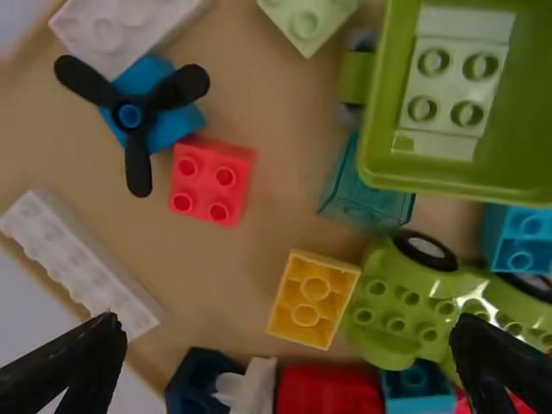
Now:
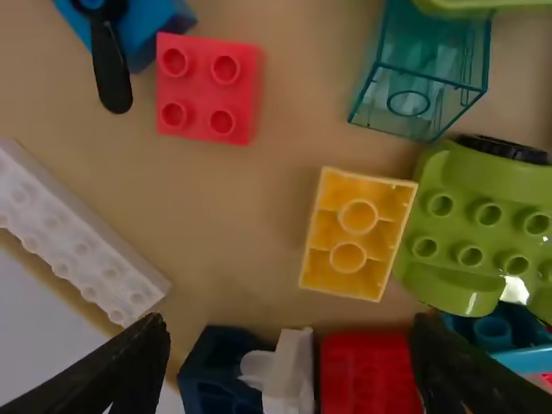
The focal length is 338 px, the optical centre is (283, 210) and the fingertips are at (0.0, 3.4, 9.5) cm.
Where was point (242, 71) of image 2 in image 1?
[237, 178]
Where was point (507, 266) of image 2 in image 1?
[422, 336]
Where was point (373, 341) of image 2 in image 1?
[323, 376]
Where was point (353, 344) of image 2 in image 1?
[307, 375]
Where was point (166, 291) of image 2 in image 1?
[162, 320]
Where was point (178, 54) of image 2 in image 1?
[190, 163]
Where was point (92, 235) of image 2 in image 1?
[106, 272]
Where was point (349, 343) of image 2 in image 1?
[305, 374]
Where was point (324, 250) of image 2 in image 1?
[288, 308]
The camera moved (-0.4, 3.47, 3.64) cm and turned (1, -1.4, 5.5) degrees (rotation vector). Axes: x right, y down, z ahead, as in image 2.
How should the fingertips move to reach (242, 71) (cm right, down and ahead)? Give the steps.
In image 1: (237, 178)
Lens distortion: small
With the camera's turn undone = (237, 178) rotated by (-1, 1.4, -5.5) degrees = (243, 188)
Parallax in y = 188 − 71 = 117 px
Pixels from centre = 188 − 210 = -22 px
Depth = (focal length × move down − pixels from centre × move ahead) ÷ parallax = (338 × 3.47 − (-22) × 3.64) ÷ 117 = (1172.86 − (-80.08)) ÷ 117 = 1252.94 ÷ 117 = 10.7 cm
Right of the camera = (x − centre x) × depth ÷ focal length = (242 − 283) × 10.7 ÷ 338 = -1.3 cm
Down from the camera = (y − centre y) × depth ÷ focal length = (71 − 210) × 10.7 ÷ 338 = -4.4 cm
Offset = (right, down, depth) − fingertips = (-1.3, -4.4, 10.7) − (0.0, 3.4, 9.5) = (-1.3, -7.8, 1.2) cm
If I closed now, would that point be between the fingertips? no
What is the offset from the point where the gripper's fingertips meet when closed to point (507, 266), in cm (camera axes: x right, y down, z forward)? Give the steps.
In image 1: (422, 336)
Lens distortion: small
With the camera's turn undone = (422, 336) rotated by (-1, 1.4, -5.5) degrees = (445, 330)
Parallax in y = 330 − 266 = 64 px
Pixels from centre = 330 − 210 = 120 px
Depth = (focal length × move down − pixels from centre × move ahead) ÷ parallax = (338 × 3.47 − 120 × 3.64) ÷ 64 = (1172.86 − 436.8) ÷ 64 = 736.06 ÷ 64 = 11.5 cm
Right of the camera = (x − centre x) × depth ÷ focal length = (507 − 283) × 11.5 ÷ 338 = 7.6 cm
Down from the camera = (y − centre y) × depth ÷ focal length = (266 − 210) × 11.5 ÷ 338 = 1.9 cm
Offset = (right, down, depth) − fingertips = (7.6, 1.9, 11.5) − (0.0, 3.4, 9.5) = (7.6, -1.5, 2.0) cm
If I closed now, would that point be between the fingertips? no
